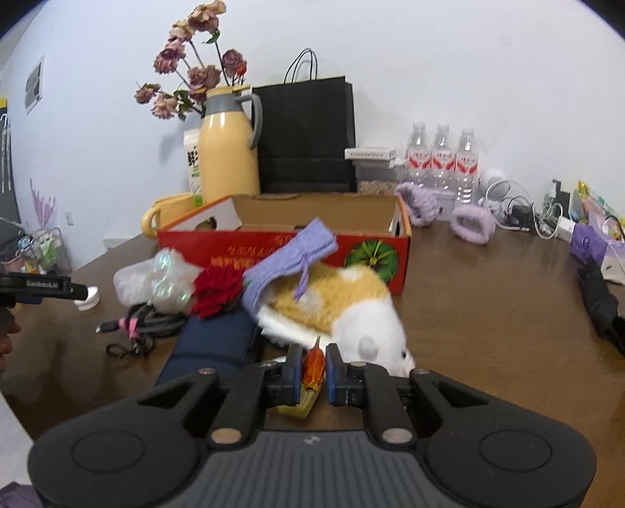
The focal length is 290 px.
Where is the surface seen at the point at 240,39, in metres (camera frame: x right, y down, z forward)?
(-0.217, -0.725, 0.621)

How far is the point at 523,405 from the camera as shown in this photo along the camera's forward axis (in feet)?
0.548

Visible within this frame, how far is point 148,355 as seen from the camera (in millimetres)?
238

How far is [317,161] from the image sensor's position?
0.645 m

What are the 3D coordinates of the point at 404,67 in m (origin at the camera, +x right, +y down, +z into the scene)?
(0.233, -0.548, 0.564)

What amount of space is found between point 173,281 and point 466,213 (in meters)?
0.479

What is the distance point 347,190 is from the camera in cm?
65.1

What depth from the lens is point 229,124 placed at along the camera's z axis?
0.537m

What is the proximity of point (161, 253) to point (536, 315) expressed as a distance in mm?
411

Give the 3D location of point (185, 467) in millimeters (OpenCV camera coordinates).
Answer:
(-24, 35, 43)

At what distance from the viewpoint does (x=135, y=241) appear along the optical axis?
0.564 metres

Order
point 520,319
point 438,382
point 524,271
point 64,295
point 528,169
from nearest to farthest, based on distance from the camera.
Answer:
1. point 438,382
2. point 64,295
3. point 520,319
4. point 524,271
5. point 528,169

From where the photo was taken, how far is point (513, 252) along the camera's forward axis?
0.432m

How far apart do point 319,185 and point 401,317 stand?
0.473m

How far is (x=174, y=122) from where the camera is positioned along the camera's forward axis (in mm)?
811

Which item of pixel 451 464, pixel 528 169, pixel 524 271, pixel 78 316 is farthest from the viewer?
pixel 528 169

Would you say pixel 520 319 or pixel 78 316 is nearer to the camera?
pixel 520 319

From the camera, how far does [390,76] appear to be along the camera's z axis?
23.16 inches

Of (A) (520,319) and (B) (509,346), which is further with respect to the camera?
(A) (520,319)

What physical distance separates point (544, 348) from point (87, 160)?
1661 millimetres

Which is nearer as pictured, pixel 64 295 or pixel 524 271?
pixel 64 295

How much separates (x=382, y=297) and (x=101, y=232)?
58.42 inches

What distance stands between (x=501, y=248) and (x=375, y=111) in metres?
0.465
